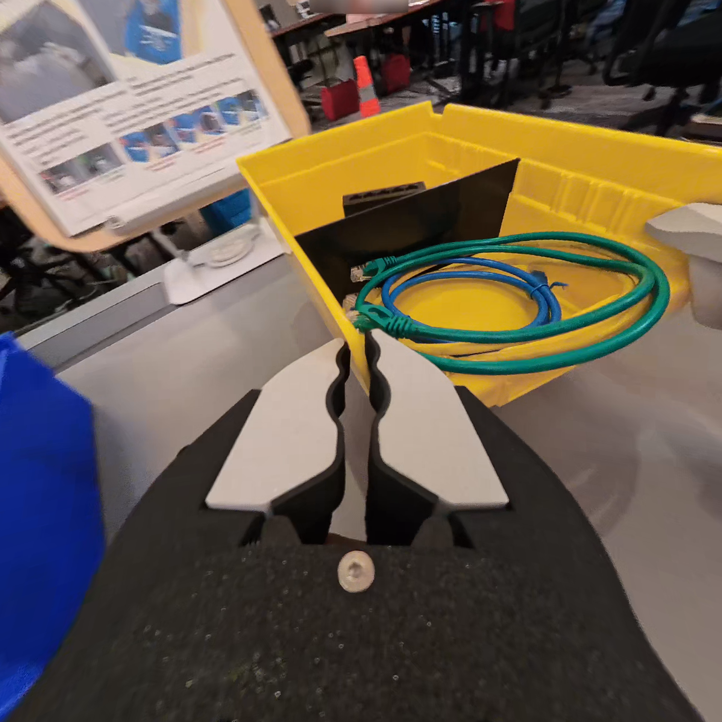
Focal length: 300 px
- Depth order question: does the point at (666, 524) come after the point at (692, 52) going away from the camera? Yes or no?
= No
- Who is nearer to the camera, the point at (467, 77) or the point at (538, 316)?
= point at (538, 316)
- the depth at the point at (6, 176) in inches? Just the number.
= 12.3
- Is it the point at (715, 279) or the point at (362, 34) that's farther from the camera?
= point at (362, 34)
